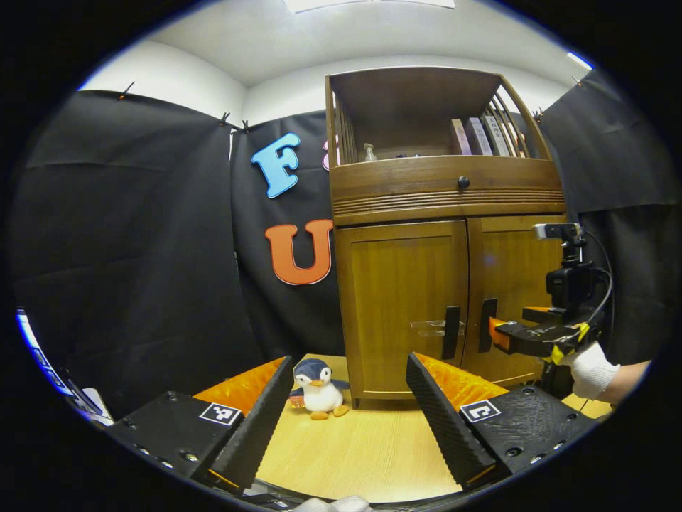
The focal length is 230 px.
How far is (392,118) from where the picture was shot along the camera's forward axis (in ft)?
2.28

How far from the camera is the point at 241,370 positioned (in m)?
0.81

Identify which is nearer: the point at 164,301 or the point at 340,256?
the point at 340,256

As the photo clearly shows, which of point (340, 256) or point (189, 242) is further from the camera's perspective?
point (189, 242)

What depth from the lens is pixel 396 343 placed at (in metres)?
0.45

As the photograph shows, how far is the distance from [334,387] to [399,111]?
3.388ft

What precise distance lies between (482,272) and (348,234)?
28.6cm

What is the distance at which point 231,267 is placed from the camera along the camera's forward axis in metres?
0.87

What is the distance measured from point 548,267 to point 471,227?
225 millimetres

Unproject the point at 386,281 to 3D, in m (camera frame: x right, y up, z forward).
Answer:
(0.091, -0.058, 0.441)

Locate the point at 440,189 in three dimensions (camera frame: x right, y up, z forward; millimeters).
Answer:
(193, 149, 397)

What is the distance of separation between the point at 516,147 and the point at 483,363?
0.70m

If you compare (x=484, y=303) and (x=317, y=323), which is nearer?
(x=484, y=303)

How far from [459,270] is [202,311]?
2.764 ft

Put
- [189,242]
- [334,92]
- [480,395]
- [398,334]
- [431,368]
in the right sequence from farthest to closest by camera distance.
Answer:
1. [189,242]
2. [334,92]
3. [398,334]
4. [431,368]
5. [480,395]

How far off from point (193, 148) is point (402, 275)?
3.203 ft

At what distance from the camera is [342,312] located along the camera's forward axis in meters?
0.47

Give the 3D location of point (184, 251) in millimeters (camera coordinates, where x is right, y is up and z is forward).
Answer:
(-572, 21, 688)

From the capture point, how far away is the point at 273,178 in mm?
948

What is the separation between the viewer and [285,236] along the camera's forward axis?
0.95m

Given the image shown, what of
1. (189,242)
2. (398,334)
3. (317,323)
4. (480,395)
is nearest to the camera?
(480,395)

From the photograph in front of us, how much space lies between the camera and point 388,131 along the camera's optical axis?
749 millimetres

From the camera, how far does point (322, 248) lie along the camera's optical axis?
36.39 inches
